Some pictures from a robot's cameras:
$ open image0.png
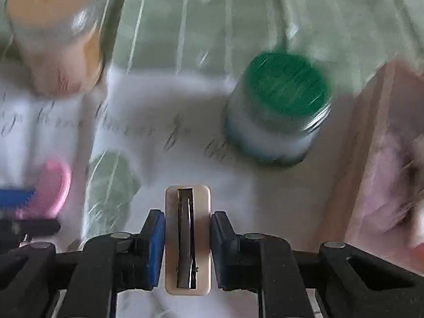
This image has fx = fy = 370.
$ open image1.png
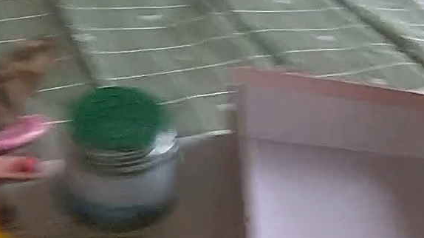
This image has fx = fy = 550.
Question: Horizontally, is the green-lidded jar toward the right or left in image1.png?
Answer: left

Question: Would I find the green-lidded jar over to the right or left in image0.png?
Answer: right

